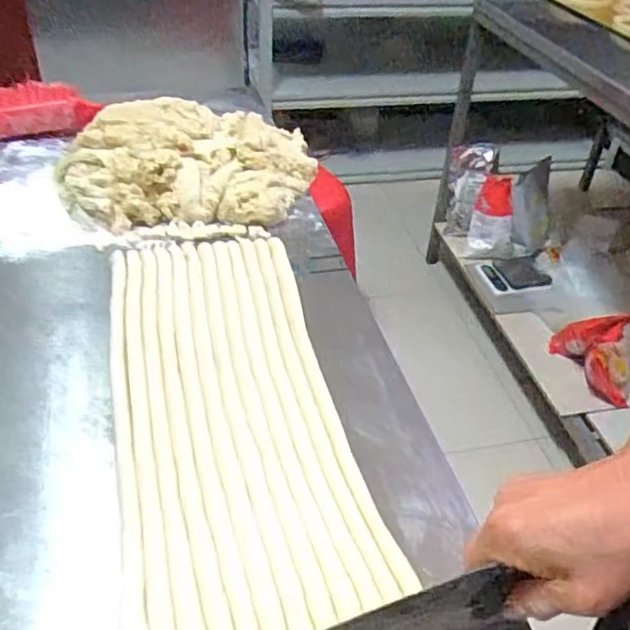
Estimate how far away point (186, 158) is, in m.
0.741
